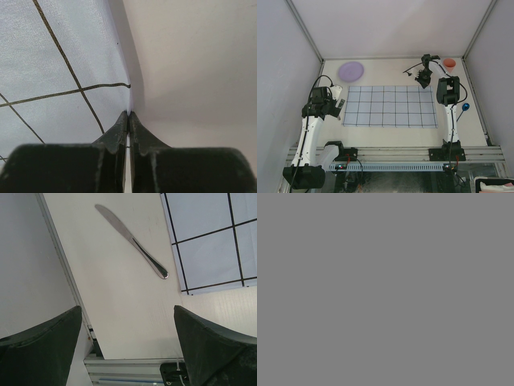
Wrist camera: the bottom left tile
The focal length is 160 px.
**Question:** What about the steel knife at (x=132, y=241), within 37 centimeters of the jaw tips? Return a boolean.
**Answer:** True

